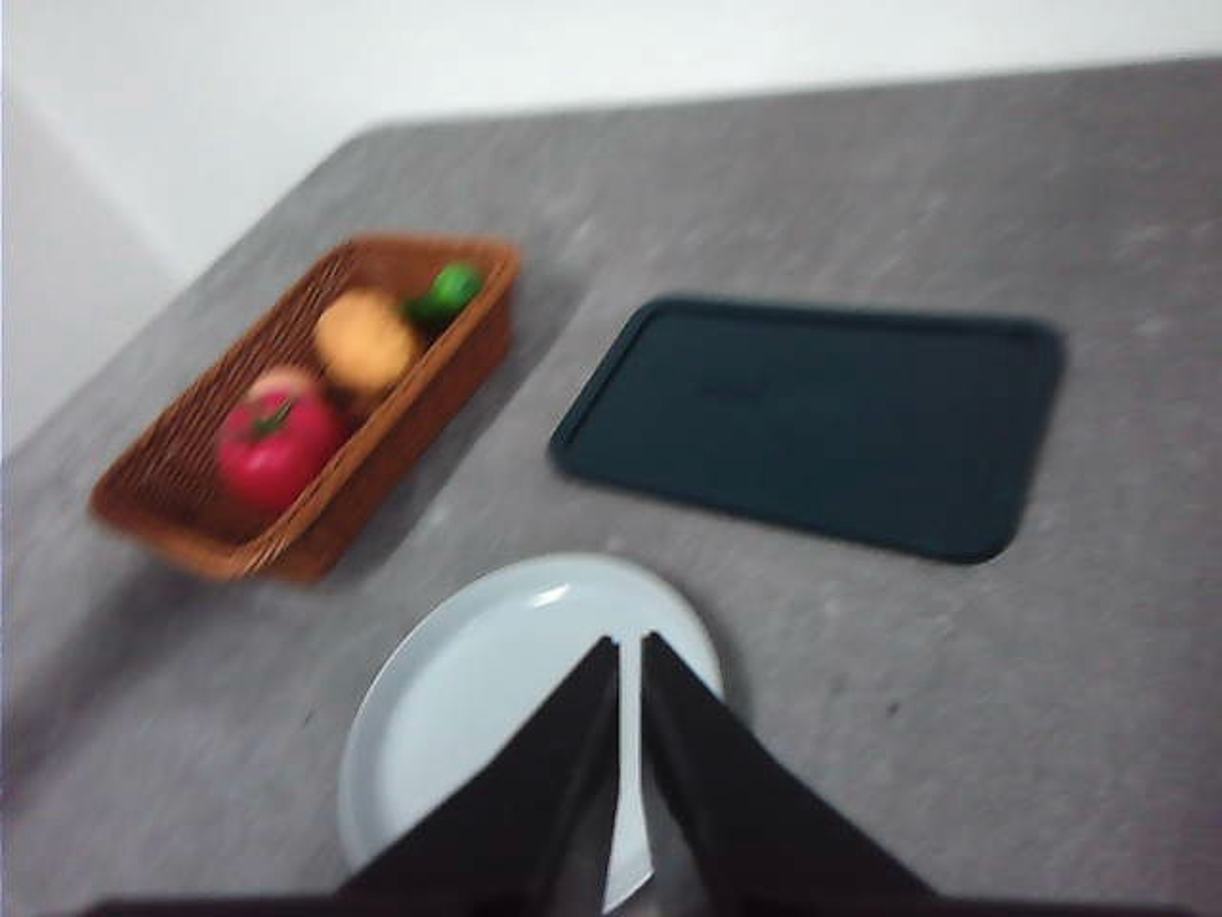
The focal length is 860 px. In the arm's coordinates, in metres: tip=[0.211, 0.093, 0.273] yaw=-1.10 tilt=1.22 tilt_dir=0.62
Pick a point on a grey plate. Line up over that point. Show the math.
Grey plate: at (476, 719)
Spot straight below the gripper: below the picture
Error right in the picture ~ -0.166 m
Error up in the picture ~ 0.150 m
Picture right, in the arm's axes = (cos(yaw), sin(yaw)) = (cos(-1.10), sin(-1.10)) = (0.454, -0.891)
Picture up, in the arm's axes = (-sin(yaw), cos(yaw)) = (0.891, 0.454)
Move = error right * picture right + error up * picture up = -0.166 * (0.454, -0.891) + 0.150 * (0.891, 0.454) = (0.058, 0.216) m
Goal = tip + move = (0.211, 0.093) + (0.058, 0.216) = (0.269, 0.309) m
Distance to move = sqrt(0.058**2 + 0.216**2) = 0.224 m
Already lined up (within 0.02 m)? 0.224 >= 0.02, so no
